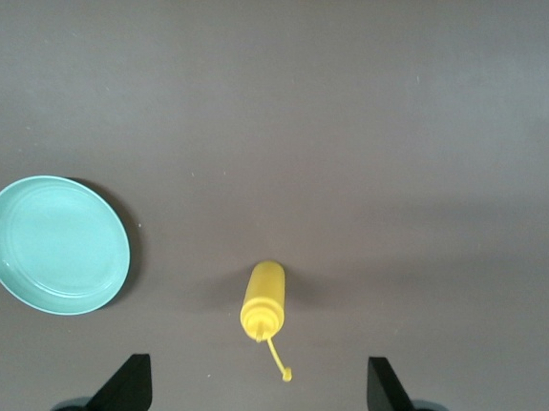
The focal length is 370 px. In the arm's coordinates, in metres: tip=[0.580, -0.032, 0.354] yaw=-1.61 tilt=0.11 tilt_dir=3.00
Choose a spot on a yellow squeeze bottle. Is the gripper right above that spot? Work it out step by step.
Yellow squeeze bottle: pixel (262, 314)
Spot straight below the gripper: (279, 217)
Error right in the image ≈ -0.015 m
Error up in the image ≈ -0.075 m
Image right, in the arm's axes = (cos(yaw), sin(yaw)) = (cos(-1.61), sin(-1.61)) = (-0.039, -0.999)
Image up, in the arm's axes = (-sin(yaw), cos(yaw)) = (0.999, -0.039)
Move = error right * image right + error up * image up = -0.015 * (-0.039, -0.999) + (-0.075) * (0.999, -0.039) = (-0.074, 0.018) m
Target = tip + move = (0.580, -0.032) + (-0.074, 0.018) = (0.506, -0.014) m
Length of the move = sqrt((-0.074)^2 + 0.018^2) = 0.076 m
Lined up (within 0.02 m)? 0.076 >= 0.02, so no
